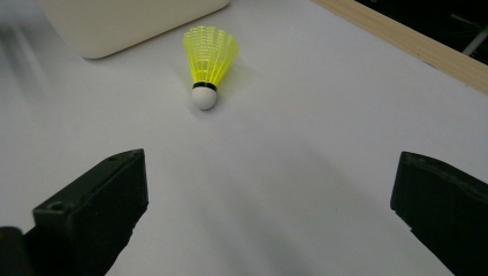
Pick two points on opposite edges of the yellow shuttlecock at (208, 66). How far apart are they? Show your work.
Physical size ≈ 4.8 cm
Opposite edges: (190, 70), (232, 63)
Apparent size = √((232 − 190)² + (70 − 63)²) = 43 px
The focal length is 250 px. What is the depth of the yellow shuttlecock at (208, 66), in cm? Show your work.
Distance from the camera = focal length × physical size / apparent size = 250 × 4.8 / 43 = 27.9 cm
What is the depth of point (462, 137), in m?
0.259
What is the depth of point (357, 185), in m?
0.229
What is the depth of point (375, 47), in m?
0.342
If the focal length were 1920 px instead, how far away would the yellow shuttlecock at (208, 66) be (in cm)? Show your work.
Distance from the camera = focal length × physical size / apparent size = 1920 × 4.8 / 43 = 214.3 cm
